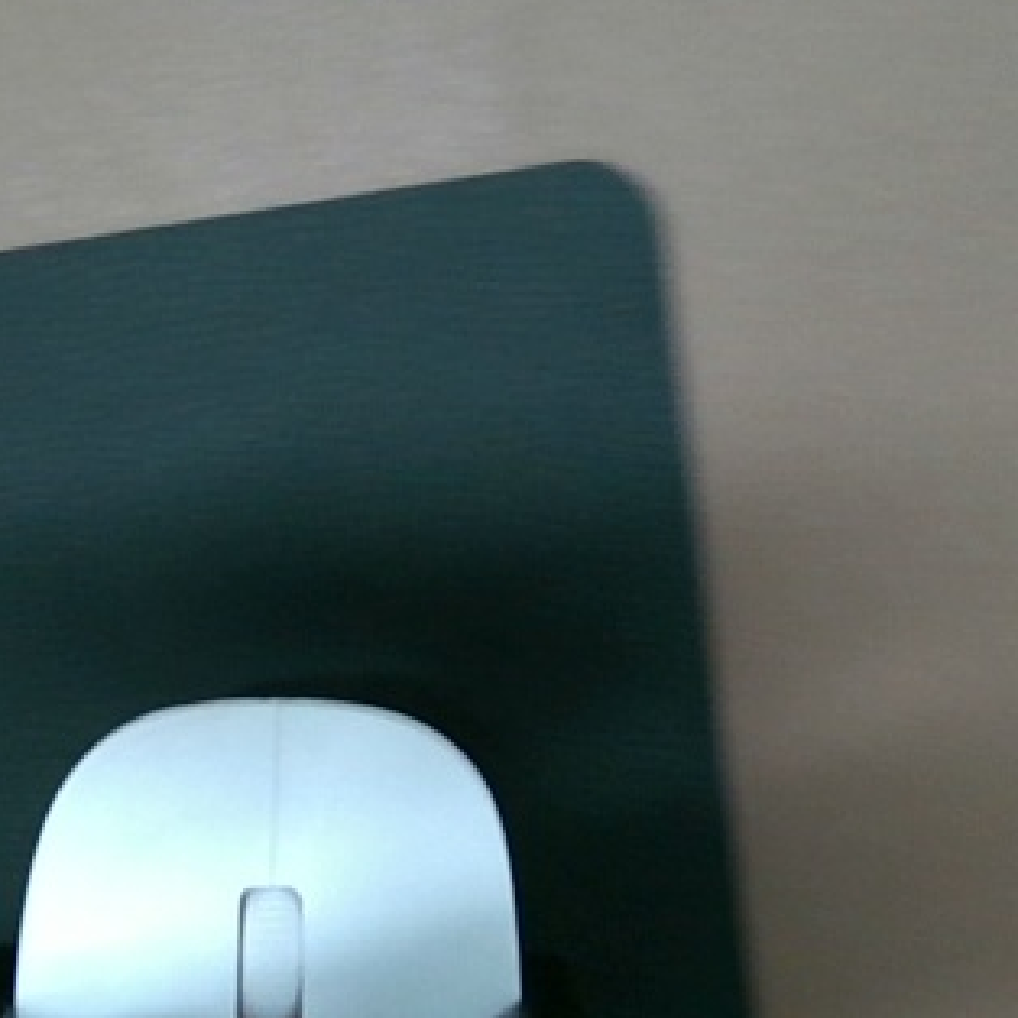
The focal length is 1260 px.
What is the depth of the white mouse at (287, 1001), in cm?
14.6
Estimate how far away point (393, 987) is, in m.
0.146
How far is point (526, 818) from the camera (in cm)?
17.5
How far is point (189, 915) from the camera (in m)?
0.148
